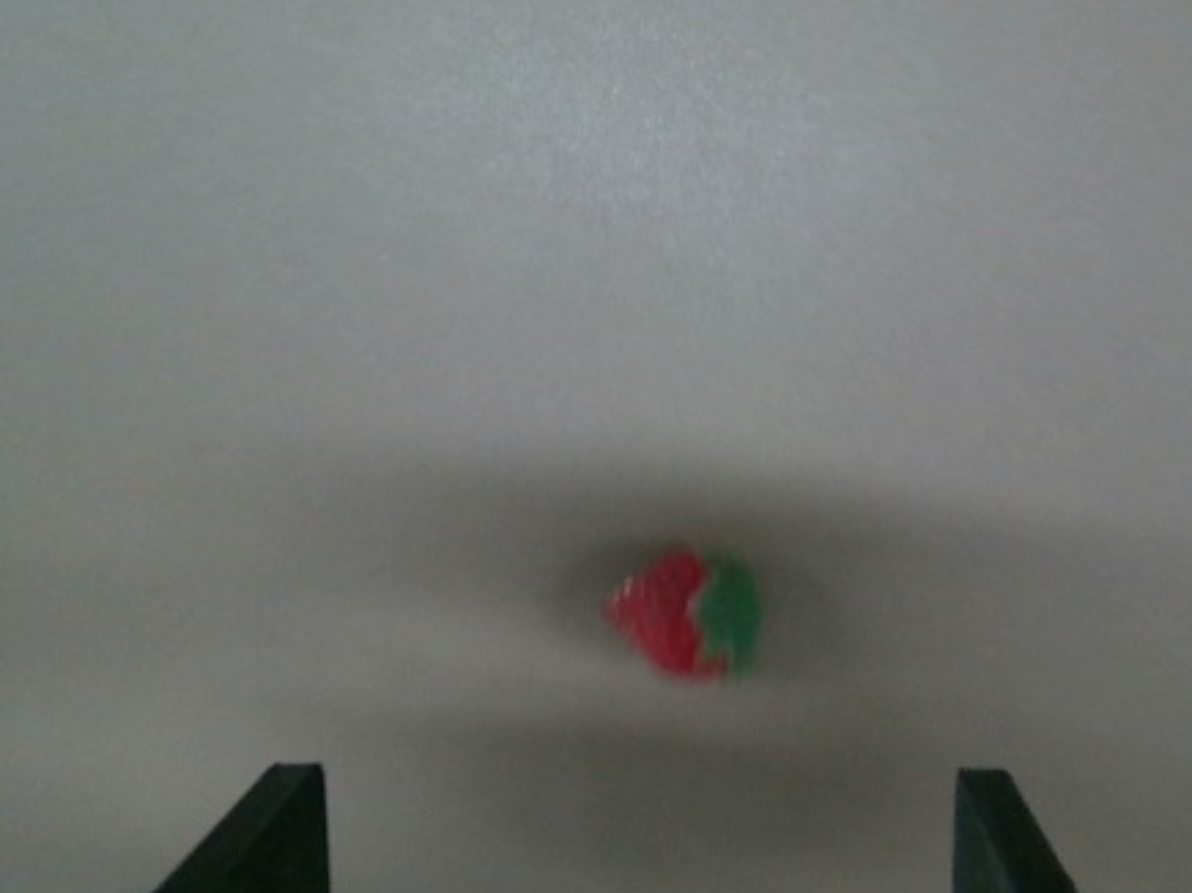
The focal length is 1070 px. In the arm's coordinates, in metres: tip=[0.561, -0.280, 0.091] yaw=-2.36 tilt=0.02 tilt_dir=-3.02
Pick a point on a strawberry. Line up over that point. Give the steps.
Strawberry: at (686, 612)
Going straight down, the gripper lands at: (659, 627)
Gap right in the image ~ 0.006 m
Gap up in the image ~ 0.004 m
Image right, in the arm's axes = (cos(yaw), sin(yaw)) = (cos(-2.36), sin(-2.36)) = (-0.710, -0.704)
Image up, in the arm's axes = (-sin(yaw), cos(yaw)) = (0.704, -0.710)
Move = gap right * image right + gap up * image up = 0.006 * (-0.710, -0.704) + 0.004 * (0.704, -0.710) = (-0.001, -0.007) m
Target = tip + move = (0.561, -0.280) + (-0.001, -0.007) = (0.560, -0.287) m
Distance to move = sqrt((-0.001)**2 + (-0.007)**2) = 0.007 m
Lined up before the move (within 0.02 m)? 0.007 < 0.02, so yes
